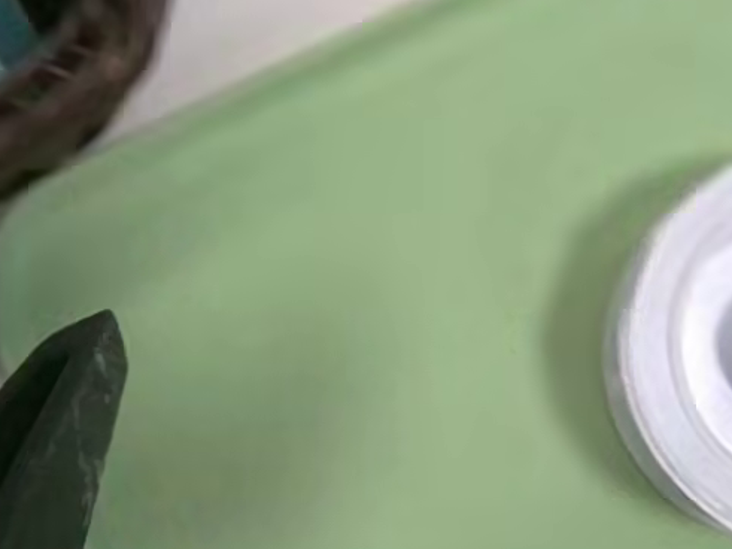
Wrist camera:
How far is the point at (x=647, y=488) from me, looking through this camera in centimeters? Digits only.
26.6
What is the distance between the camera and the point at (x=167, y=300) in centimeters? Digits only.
28.8
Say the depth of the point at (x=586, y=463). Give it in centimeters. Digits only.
26.9
